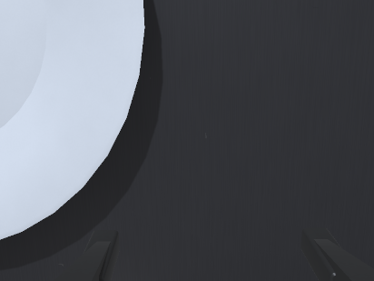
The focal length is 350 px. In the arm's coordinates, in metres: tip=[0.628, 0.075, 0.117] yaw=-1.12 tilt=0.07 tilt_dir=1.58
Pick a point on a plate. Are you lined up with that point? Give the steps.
Plate: at (6, 91)
Going straight down, the gripper lands at: (207, 168)
Error right in the picture ≈ -0.109 m
Error up in the picture ≈ 0.045 m
Picture right, in the arm's axes = (cos(yaw), sin(yaw)) = (cos(-1.12), sin(-1.12)) = (0.436, -0.900)
Picture up, in the arm's axes = (-sin(yaw), cos(yaw)) = (0.900, 0.436)
Move = error right * picture right + error up * picture up = -0.109 * (0.436, -0.900) + 0.045 * (0.900, 0.436) = (-0.007, 0.118) m
Target = tip + move = (0.628, 0.075) + (-0.007, 0.118) = (0.621, 0.193) m
Distance to move = sqrt((-0.007)^2 + 0.118^2) = 0.118 m
Lined up (within 0.02 m)? 0.118 >= 0.02, so no
